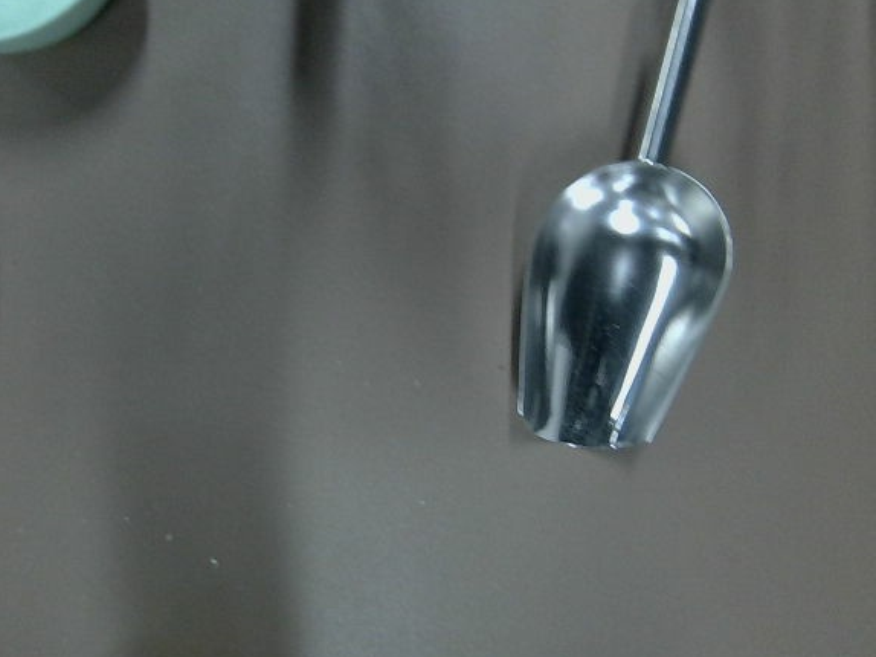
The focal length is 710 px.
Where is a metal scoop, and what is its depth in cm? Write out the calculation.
Pixel: (629, 263)
Edge pixels: (577, 182), (731, 248)
Size in pixels = sqrt((731 - 577)^2 + (248 - 182)^2) = 168 px
Actual size ≈ 8.3 cm
Distance from the camera = focal length * actual size / size in pixels = 710 * 8.3 / 168 = 35.1 cm
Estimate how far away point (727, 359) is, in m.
0.382
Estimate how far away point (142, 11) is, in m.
0.374
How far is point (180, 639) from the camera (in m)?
0.371
